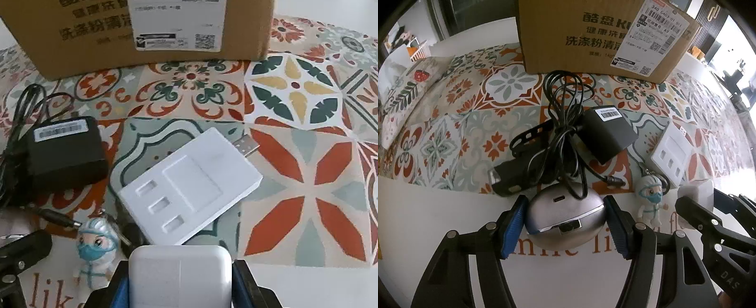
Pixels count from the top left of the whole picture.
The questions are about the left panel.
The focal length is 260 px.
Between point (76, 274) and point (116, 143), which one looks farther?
point (116, 143)

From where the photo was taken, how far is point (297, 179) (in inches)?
6.35

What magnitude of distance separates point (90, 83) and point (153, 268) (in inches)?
8.03

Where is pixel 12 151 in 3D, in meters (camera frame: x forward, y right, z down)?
(0.150, -0.124, -0.007)

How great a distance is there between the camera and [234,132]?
0.605 feet

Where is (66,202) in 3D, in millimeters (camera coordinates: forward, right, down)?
(170, -90, 33)

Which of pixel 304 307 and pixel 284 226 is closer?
pixel 304 307

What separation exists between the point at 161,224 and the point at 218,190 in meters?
0.038

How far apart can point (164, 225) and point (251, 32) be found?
0.170 meters

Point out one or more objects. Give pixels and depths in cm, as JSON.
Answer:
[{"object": "white square charger", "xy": [180, 296], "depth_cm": 8.8}]

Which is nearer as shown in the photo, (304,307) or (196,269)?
(196,269)

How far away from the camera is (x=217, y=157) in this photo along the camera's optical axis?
156mm

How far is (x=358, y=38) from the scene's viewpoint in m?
0.256

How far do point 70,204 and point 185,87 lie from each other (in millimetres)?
132

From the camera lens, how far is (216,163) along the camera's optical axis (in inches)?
6.08

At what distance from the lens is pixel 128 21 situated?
7.33 inches

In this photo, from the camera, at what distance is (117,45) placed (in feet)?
0.687

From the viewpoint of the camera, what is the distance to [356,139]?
0.573 ft
